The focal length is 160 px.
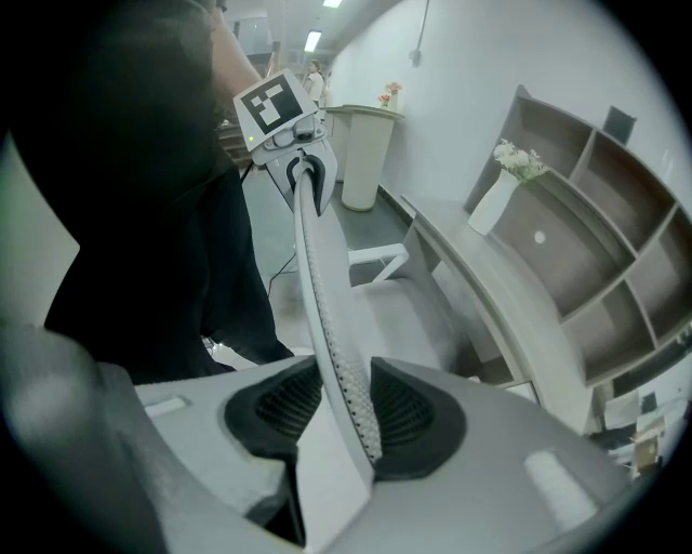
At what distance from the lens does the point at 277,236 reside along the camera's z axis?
100.9 cm

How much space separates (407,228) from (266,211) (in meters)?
1.142

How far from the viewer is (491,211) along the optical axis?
0.444m

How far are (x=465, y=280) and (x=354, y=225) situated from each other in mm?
902

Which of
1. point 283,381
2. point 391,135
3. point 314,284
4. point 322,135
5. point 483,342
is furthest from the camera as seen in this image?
point 391,135

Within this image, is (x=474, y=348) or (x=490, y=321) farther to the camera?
(x=474, y=348)

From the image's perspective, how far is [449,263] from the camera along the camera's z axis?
0.467 metres

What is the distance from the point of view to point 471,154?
0.625m

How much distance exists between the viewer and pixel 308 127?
0.500 feet

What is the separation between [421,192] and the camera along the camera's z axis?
106.8cm

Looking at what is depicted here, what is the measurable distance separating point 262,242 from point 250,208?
52.0 centimetres

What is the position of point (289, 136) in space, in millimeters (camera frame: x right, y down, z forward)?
(-73, -175, 162)

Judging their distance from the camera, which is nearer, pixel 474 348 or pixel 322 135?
pixel 322 135

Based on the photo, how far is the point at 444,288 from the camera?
853 millimetres

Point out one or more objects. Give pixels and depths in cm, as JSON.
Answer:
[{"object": "backrest", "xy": [320, 291], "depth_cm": 10.9}]

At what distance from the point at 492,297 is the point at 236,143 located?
2810 millimetres

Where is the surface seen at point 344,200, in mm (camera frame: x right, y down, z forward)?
(-24, -648, 1330)

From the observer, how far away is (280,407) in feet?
0.211
